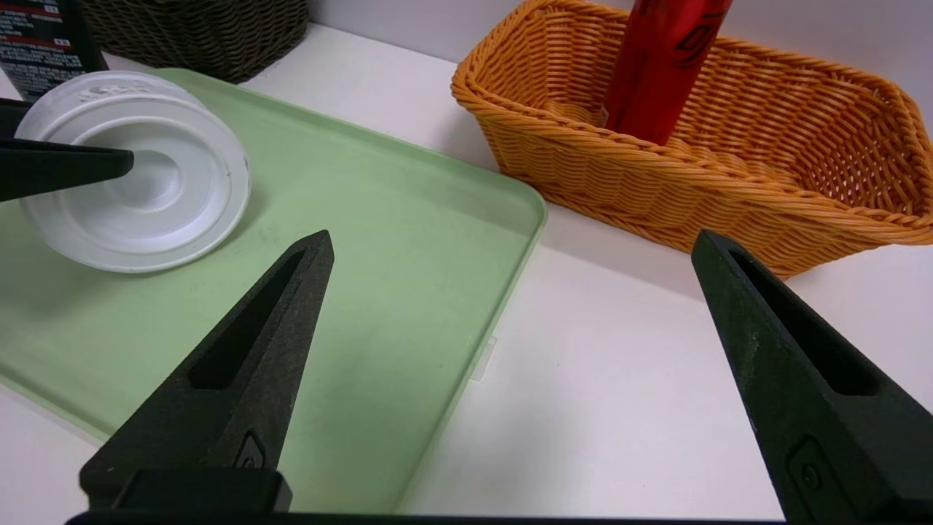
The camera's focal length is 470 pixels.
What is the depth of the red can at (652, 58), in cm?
30.8
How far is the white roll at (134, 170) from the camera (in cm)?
25.6
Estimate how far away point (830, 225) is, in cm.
24.4
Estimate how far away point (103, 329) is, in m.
0.263
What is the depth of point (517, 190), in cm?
35.0
